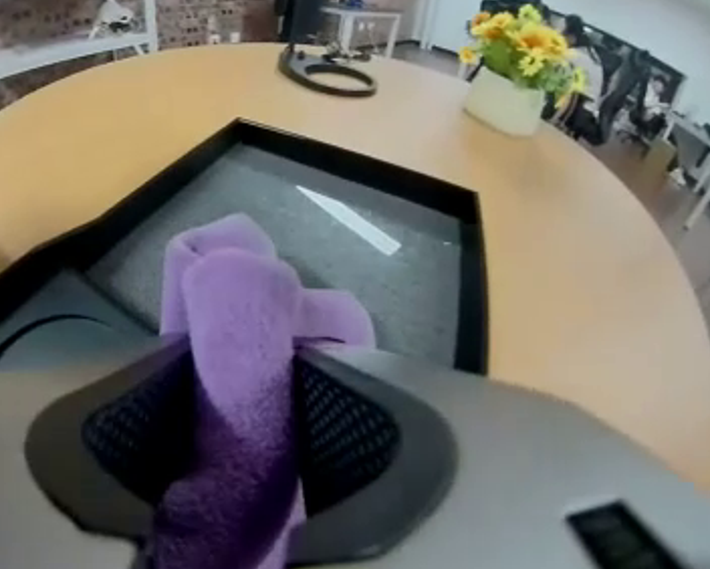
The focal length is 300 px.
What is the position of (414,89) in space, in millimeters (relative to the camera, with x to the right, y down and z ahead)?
(129, -334, 491)

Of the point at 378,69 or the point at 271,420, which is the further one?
the point at 378,69

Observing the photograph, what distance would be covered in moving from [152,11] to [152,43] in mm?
186

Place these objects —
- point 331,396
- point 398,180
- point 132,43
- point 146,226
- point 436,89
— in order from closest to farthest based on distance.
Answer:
1. point 331,396
2. point 146,226
3. point 398,180
4. point 436,89
5. point 132,43

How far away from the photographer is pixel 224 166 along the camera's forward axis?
0.228 metres

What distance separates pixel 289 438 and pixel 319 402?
0.021 metres

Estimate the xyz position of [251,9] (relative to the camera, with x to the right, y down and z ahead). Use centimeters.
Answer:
(-75.1, -240.0, 184.6)

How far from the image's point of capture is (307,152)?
248 mm

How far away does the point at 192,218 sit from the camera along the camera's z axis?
0.187 meters

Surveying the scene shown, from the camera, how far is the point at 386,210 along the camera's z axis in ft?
0.805

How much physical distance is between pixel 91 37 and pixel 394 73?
5.151 feet

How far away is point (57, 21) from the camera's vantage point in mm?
735

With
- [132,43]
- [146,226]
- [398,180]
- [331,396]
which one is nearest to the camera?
[331,396]

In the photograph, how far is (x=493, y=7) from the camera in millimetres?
1348

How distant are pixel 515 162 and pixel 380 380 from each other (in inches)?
15.87

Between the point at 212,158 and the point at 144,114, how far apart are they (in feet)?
0.446

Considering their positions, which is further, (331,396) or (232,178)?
(232,178)

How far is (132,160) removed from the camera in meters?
0.195

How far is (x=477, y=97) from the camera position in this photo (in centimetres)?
43.7

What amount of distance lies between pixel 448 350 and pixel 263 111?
0.308 meters

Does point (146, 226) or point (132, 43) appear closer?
point (146, 226)

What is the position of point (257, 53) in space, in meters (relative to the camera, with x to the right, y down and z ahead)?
(-0.170, -0.458, 0.469)

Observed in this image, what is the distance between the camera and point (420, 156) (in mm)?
329
